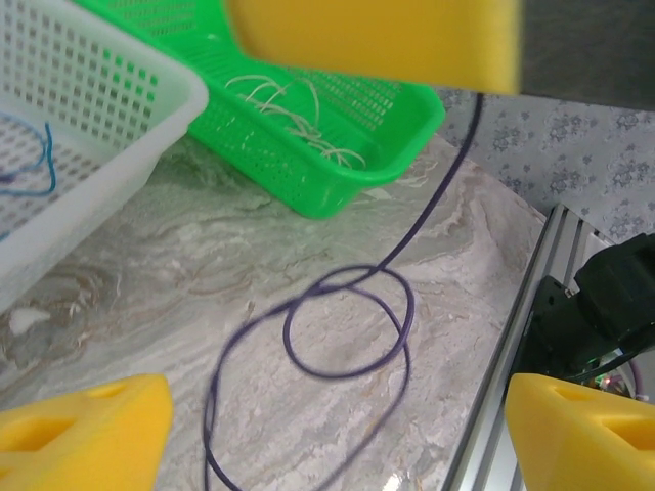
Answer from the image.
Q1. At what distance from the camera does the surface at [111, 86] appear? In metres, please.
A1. 0.327 m.

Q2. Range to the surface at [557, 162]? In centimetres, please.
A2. 63.7 cm.

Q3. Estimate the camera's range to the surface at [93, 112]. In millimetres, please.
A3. 342 mm.

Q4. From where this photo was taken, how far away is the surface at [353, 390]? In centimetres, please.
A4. 31.8 cm.

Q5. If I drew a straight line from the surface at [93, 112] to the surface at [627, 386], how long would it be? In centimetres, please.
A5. 61.0 cm.

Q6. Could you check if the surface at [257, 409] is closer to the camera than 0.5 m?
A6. Yes.

